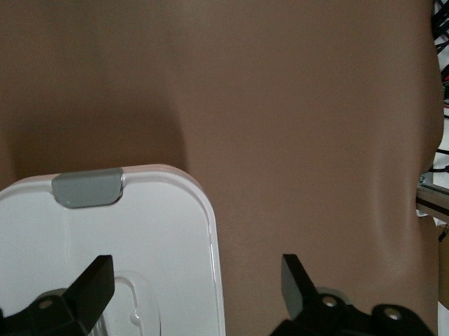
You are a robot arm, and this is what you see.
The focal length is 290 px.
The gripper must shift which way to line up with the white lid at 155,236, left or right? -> Left.
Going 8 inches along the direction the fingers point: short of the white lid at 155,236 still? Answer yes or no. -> No.
